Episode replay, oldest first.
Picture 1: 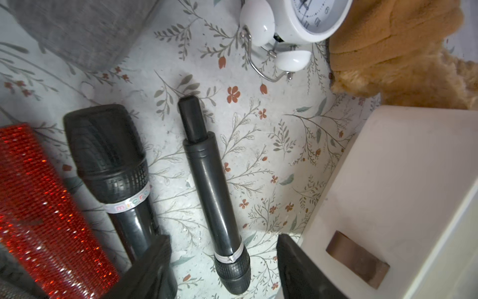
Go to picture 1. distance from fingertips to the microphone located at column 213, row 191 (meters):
0.070
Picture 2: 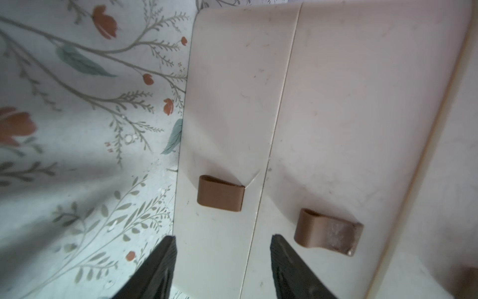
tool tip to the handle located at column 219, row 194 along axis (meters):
0.036
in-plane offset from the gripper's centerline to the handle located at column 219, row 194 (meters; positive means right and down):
[-0.006, -0.001]
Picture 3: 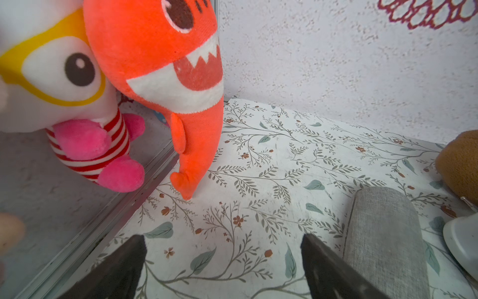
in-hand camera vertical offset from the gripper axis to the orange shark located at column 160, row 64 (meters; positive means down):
-0.084
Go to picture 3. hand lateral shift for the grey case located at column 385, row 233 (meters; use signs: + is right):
+0.162
